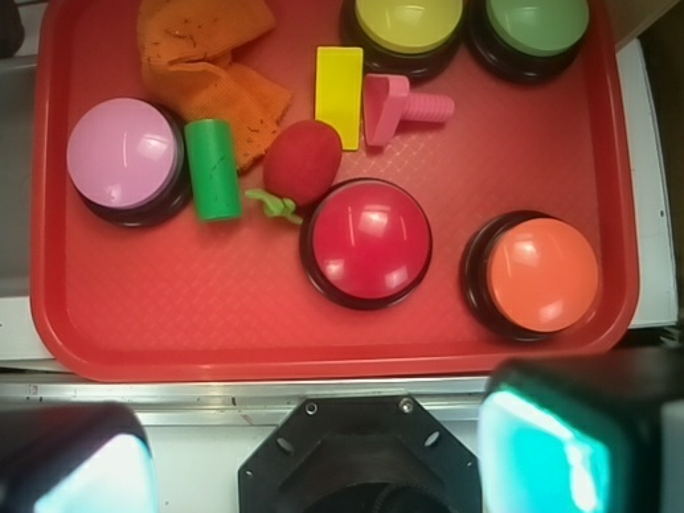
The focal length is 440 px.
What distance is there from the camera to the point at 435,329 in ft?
0.971

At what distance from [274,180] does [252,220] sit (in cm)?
4.1

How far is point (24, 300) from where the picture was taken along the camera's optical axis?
0.281m

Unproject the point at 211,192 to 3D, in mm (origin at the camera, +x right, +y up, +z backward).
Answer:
(-80, 40, -266)

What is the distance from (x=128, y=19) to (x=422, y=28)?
0.682 feet

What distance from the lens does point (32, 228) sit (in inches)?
10.76

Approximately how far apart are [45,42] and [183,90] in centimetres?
11.6

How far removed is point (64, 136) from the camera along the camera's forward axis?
11.38 inches

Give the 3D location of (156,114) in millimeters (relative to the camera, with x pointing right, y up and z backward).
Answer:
(-115, 89, -267)

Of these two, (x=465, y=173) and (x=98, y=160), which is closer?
(x=98, y=160)

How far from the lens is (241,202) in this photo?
29.5 centimetres

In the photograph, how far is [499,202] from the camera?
30.8 centimetres

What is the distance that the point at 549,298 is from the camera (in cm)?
27.0

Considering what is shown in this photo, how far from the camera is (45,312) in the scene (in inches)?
10.58

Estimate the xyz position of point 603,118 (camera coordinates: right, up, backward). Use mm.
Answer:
(187, 99, -311)

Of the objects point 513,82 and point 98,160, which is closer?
point 98,160

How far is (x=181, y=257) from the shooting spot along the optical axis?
28.9cm

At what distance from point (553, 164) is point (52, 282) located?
14.00 inches

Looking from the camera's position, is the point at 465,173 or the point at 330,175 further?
the point at 465,173

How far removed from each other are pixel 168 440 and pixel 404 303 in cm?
18.1

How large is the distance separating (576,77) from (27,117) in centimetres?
40.1
